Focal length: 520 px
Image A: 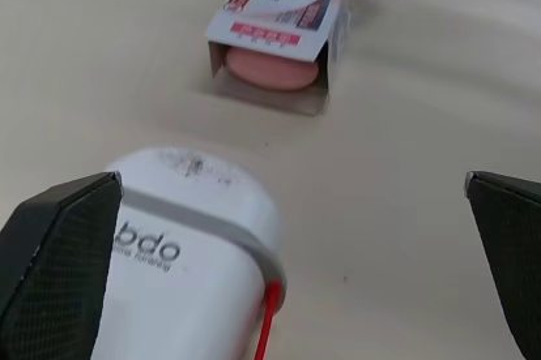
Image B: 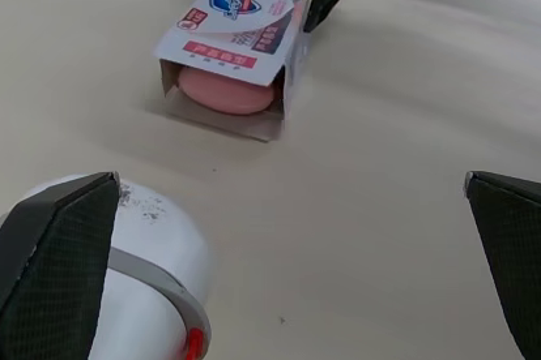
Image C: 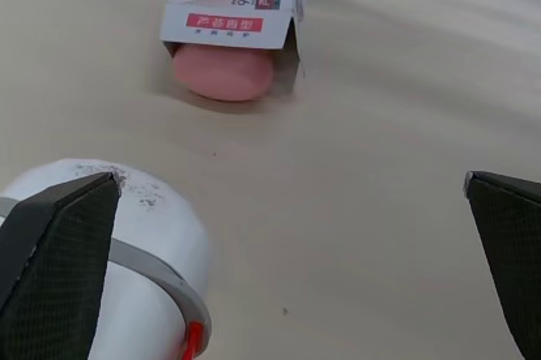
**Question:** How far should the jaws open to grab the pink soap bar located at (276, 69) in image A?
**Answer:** 0.6 in

